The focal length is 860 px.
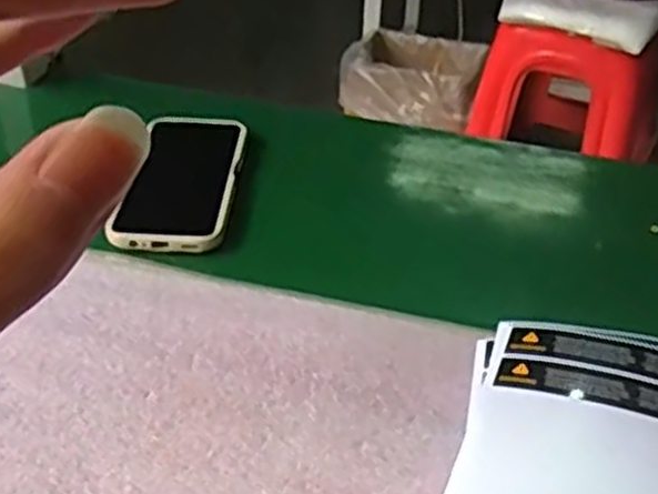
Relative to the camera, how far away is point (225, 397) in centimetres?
47.9

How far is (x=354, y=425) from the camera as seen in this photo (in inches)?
18.44

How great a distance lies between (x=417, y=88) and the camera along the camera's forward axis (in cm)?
194.0

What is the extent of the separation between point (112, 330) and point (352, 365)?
14.6 cm

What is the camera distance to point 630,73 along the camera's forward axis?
1614 mm

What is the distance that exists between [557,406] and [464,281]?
0.340 meters

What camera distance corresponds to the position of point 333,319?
53.4 cm

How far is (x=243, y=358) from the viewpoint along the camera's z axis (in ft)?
1.639

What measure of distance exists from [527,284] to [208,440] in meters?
0.388

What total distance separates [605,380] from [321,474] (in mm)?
156

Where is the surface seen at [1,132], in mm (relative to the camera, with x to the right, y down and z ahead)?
(-307, -104, 821)

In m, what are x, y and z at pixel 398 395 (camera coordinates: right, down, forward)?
(0.040, 0.086, 0.486)

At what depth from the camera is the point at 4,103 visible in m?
0.803

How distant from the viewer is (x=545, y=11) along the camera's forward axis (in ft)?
5.424

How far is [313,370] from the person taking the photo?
49.7cm

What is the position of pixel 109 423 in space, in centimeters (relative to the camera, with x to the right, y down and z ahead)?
(-12.1, 9.7, 46.2)
